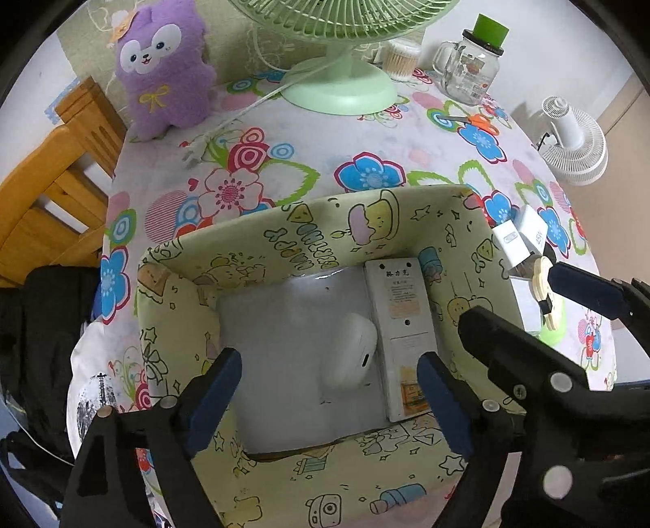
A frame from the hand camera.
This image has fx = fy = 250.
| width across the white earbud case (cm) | 3 |
